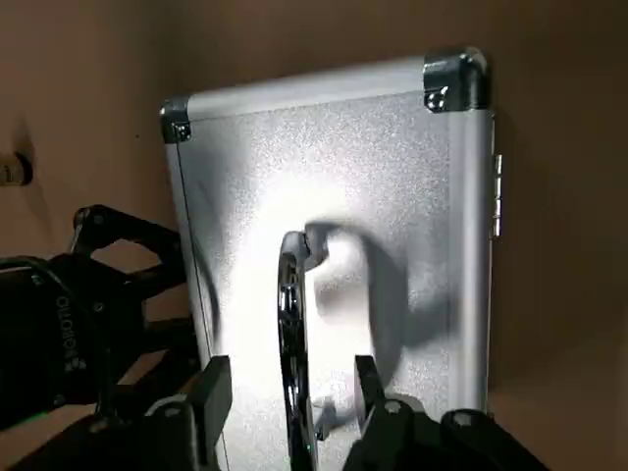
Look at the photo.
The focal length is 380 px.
Input: How far would I have to move to get from point (95, 45) to point (596, 45) in a straight line, in m? Answer in JSON.
Output: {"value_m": 0.462}
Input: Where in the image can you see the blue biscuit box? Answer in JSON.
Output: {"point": null}
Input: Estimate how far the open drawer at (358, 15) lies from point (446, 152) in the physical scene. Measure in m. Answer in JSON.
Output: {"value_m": null}
